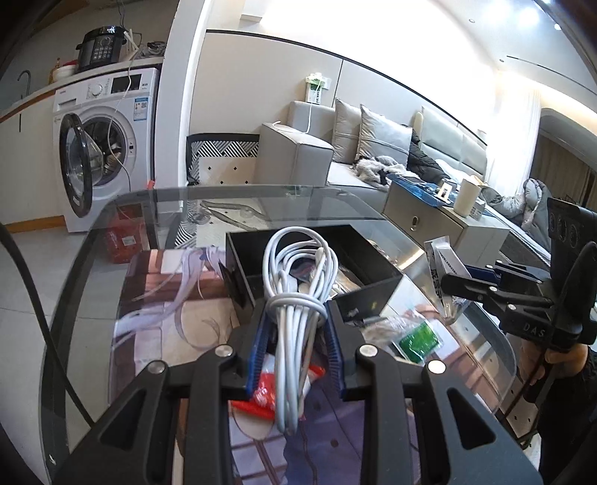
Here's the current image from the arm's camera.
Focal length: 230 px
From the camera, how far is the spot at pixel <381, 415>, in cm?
4.8 cm
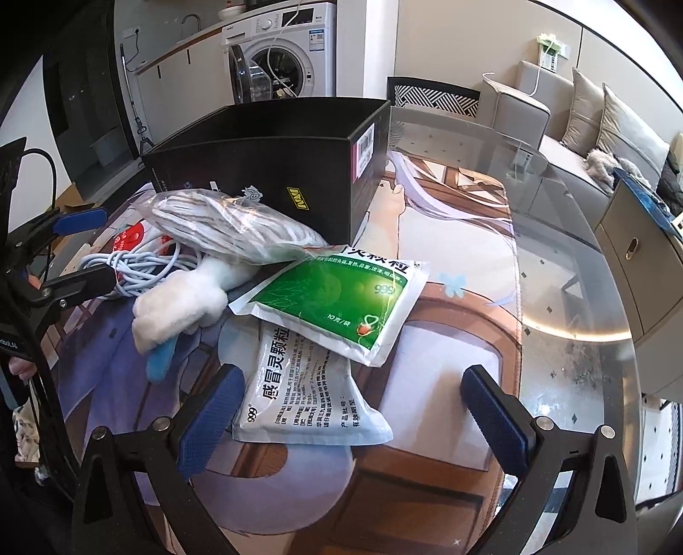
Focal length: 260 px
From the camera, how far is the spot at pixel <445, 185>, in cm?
22.2 cm
